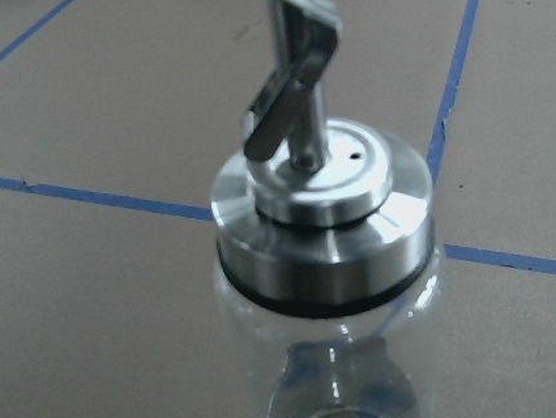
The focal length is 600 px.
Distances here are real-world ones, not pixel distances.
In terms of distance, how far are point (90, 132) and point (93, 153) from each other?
0.089 feet

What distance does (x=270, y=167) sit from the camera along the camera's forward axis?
0.131 meters

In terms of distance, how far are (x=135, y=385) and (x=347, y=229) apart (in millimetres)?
207

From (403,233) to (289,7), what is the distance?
0.167 ft

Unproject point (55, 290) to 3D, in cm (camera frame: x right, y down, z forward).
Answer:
(-12.5, 4.6, 34.8)

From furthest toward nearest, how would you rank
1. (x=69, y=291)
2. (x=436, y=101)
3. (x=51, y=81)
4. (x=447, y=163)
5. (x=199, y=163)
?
(x=51, y=81) > (x=436, y=101) > (x=199, y=163) > (x=447, y=163) > (x=69, y=291)

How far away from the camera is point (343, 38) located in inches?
20.91

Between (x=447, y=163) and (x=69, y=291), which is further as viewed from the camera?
(x=447, y=163)

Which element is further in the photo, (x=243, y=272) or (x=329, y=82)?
(x=329, y=82)

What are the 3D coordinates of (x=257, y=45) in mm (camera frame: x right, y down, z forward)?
(-17, -142, 535)

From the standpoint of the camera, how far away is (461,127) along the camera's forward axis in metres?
0.422

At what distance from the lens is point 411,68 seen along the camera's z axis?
0.485 m

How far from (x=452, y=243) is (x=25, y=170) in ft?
0.962

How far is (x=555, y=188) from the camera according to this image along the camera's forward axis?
0.367 meters

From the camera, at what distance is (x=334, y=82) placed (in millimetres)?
479

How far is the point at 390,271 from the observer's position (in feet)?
0.416

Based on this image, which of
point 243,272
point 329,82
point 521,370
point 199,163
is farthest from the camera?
point 329,82

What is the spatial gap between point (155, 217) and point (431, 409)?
206 mm

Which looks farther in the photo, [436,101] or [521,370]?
[436,101]

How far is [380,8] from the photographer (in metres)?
0.566

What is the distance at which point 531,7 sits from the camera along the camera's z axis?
0.542 metres

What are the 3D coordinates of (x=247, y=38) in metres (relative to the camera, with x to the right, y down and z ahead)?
(-0.027, -0.151, 0.547)

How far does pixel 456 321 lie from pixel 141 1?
18.52 inches
